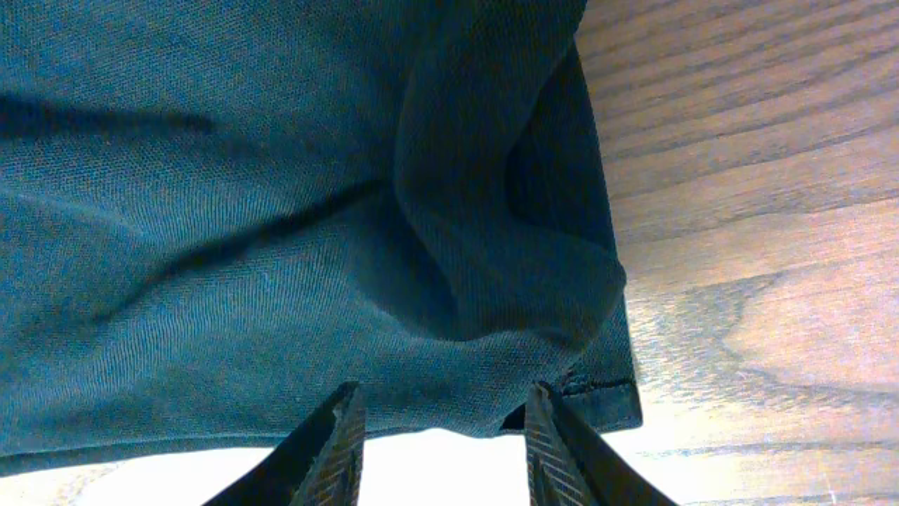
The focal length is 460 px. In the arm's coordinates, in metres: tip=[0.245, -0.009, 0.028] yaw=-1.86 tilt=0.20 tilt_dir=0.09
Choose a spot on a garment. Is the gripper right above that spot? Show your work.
Garment: pixel (304, 203)
Where the gripper would land: (453, 355)
Error right in the image ≈ -0.041 m
Error up in the image ≈ 0.040 m
Image right, in the arm's axes = (cos(yaw), sin(yaw)) = (cos(-1.86), sin(-1.86)) = (-0.285, -0.958)
Image up, in the arm's axes = (-sin(yaw), cos(yaw)) = (0.958, -0.285)
Move = error right × image right + error up × image up = -0.041 × (-0.285, -0.958) + 0.040 × (0.958, -0.285) = (0.050, 0.028) m
New position = tip + move = (0.245, -0.009) + (0.050, 0.028) = (0.295, 0.019) m
Distance to move = √(0.050² + 0.028²) = 0.057 m
Lined up (within 0.02 m)? 0.057 ≥ 0.02, so no
